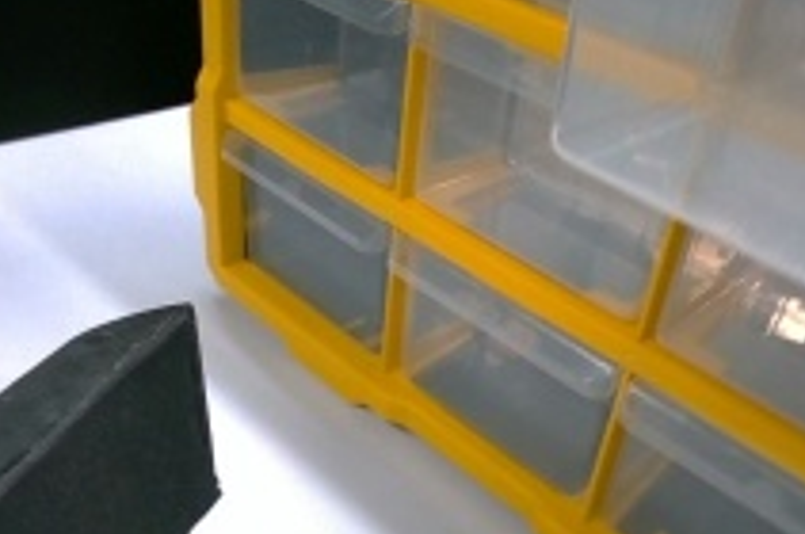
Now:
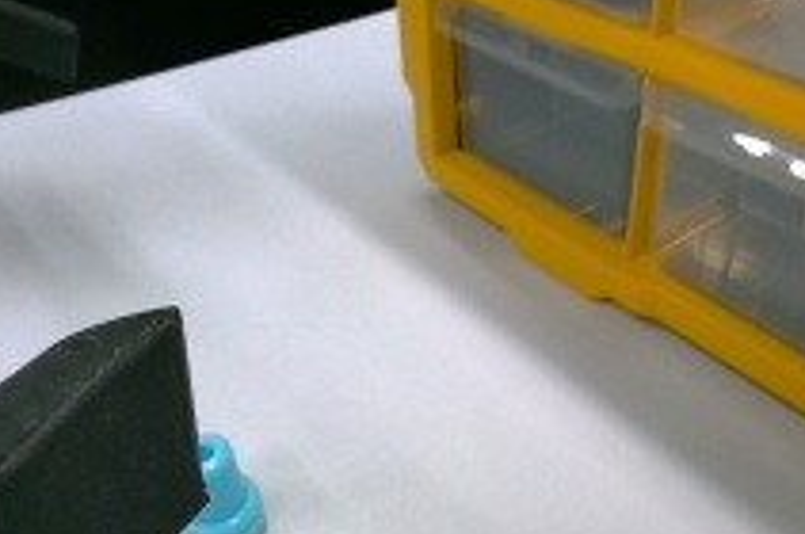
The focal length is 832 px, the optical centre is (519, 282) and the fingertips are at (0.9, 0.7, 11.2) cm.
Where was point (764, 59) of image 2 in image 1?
[480, 231]
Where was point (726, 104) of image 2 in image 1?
[453, 262]
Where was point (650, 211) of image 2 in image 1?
[400, 335]
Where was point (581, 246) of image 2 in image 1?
[344, 358]
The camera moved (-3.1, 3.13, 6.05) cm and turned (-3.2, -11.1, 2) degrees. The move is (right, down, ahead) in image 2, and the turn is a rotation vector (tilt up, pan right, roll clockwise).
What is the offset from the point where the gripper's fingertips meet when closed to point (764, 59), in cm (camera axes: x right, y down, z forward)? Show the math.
Match in image 1: (480, 231)
Lens distortion: small
With the camera's turn undone = (480, 231) rotated by (3.2, 11.1, -2) degrees = (640, 182)
Disparity in x = 640 − 764 = -124 px
Pixels from centre = 640 − 519 = 121 px
Depth = (focal length × move right − pixels from centre × move ahead) / disparity = (832 × (-3.1) − 121 × 6.05) / (-124) = (-2579.2 − 732.05) / (-124) = -3311.25 / (-124) = 26.7 cm
Right of the camera = (x − centre x) × depth / focal length = (764 − 519) × 26.7 / 832 = 7.9 cm
Down from the camera = (y − centre y) × depth / focal length = (59 − 282) × 26.7 / 832 = -7.2 cm
From the fingertips = (right, down, depth) − fingertips = (7.9, -7.2, 26.7) − (0.9, 0.7, 11.2) = (7.0, -7.9, 15.5) cm
If I closed now, would that point be between the fingertips? no
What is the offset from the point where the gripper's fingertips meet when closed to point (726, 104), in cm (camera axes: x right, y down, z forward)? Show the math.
Match in image 1: (453, 262)
Lens distortion: small
With the camera's turn undone = (453, 262) rotated by (3.2, 11.1, -2) degrees = (613, 215)
Disparity in x = 613 − 726 = -113 px
Pixels from centre = 613 − 519 = 94 px
Depth = (focal length × move right − pixels from centre × move ahead) / disparity = (832 × (-3.1) − 94 × 6.05) / (-113) = (-2579.2 − 568.7) / (-113) = -3147.9 / (-113) = 27.9 cm
Right of the camera = (x − centre x) × depth / focal length = (726 − 519) × 27.9 / 832 = 6.9 cm
Down from the camera = (y − centre y) × depth / focal length = (104 − 282) × 27.9 / 832 = -6.0 cm
From the fingertips = (right, down, depth) − fingertips = (6.9, -6.0, 27.9) − (0.9, 0.7, 11.2) = (6.0, -6.7, 16.7) cm
If I closed now, would that point be between the fingertips? no
